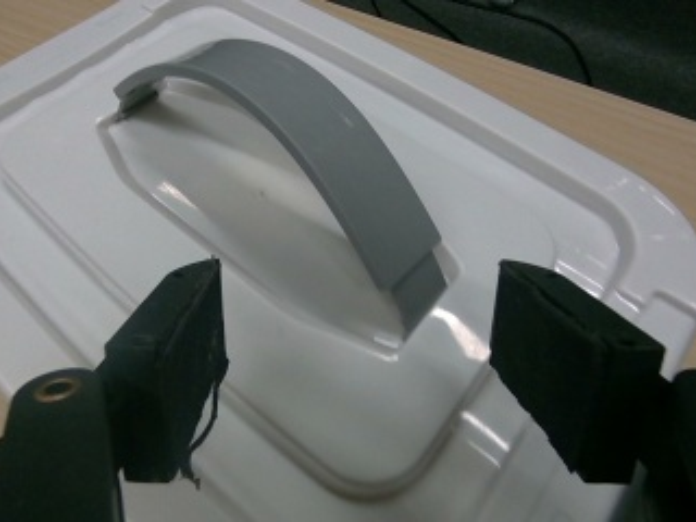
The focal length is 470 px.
Find the depth of the surface at (694, 166). (in cm) Tell me briefly.
Roughly 34.5 centimetres.

how far the surface at (694, 40) from the surface at (601, 231)
(in cm) Tell me briefly.
Straight line: 161.5 centimetres.

At what distance from the camera does the surface at (607, 98) appear in cm? Tell me briefly.
37.6 centimetres or so.

What's the distance to the surface at (423, 155) from the camera position in cm? Tell me briefly.
The surface at (423, 155) sits about 28.2 centimetres away.

how far behind the surface at (694, 346), depth-wise, is the surface at (681, 120) in cm? Tell me briefly.
That's about 9.5 centimetres.

